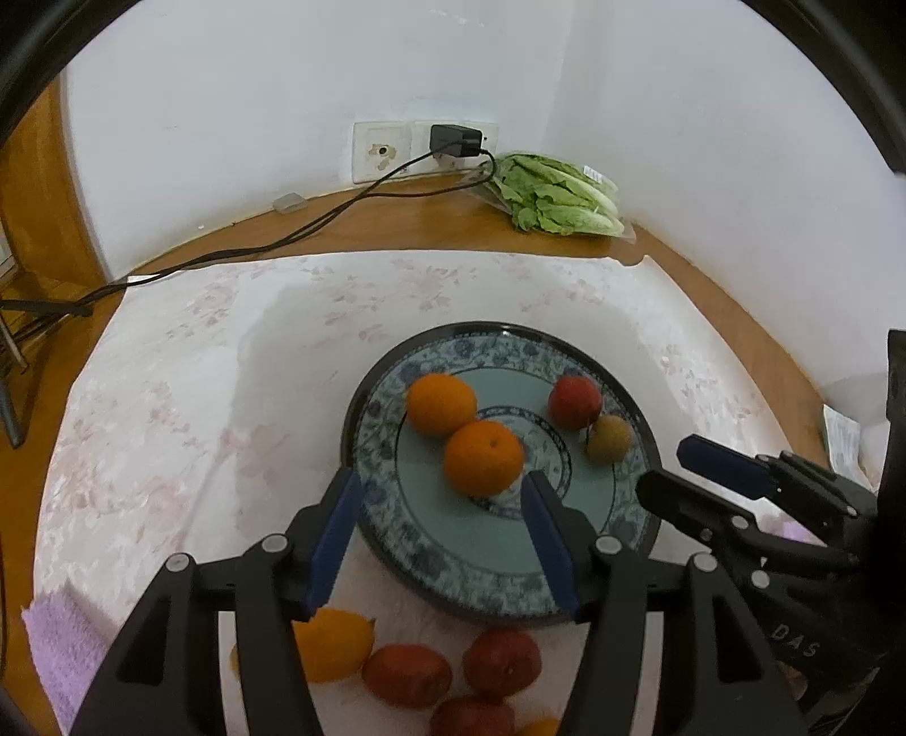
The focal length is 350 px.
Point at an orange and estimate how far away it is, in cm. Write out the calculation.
Location: (482, 458)
Endpoints: (453, 486), (511, 432)
Size in pixels = sqrt((511 - 453)^2 + (486 - 432)^2) = 79 px
True size ≈ 3.5 cm
Distance from the camera = focal length * true size / size in pixels = 350 * 3.5 / 79 = 15.5 cm
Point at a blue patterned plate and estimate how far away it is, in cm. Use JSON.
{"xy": [467, 555], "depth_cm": 14.2}
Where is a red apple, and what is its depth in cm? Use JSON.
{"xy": [573, 402], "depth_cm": 17.8}
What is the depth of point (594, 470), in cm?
17.8
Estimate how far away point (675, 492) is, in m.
0.107
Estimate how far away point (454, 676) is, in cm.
10.9
